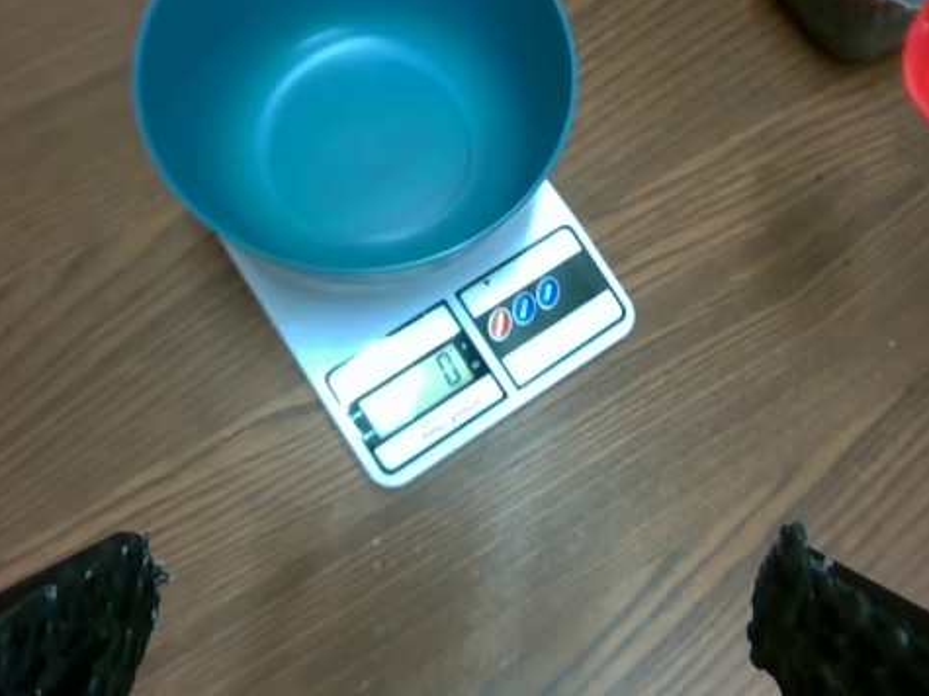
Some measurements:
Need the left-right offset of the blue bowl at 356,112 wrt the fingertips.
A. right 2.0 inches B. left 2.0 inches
B. left 2.0 inches
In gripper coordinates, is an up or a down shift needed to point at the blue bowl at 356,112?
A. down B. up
B. up
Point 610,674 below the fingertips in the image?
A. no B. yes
B. yes
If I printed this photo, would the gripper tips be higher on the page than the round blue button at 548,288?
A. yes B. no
B. no
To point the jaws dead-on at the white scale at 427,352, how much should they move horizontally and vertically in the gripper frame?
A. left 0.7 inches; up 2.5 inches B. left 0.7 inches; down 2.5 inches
B. left 0.7 inches; down 2.5 inches
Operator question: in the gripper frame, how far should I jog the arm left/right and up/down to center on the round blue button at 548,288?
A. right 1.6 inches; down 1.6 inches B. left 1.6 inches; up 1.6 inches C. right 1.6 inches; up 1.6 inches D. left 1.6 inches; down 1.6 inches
A. right 1.6 inches; down 1.6 inches
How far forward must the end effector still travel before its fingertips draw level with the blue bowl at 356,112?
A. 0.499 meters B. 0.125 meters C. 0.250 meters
C. 0.250 meters
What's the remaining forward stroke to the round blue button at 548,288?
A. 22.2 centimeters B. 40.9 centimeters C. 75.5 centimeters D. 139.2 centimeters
A. 22.2 centimeters
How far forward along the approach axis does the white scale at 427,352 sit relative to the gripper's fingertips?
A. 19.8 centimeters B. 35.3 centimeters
A. 19.8 centimeters
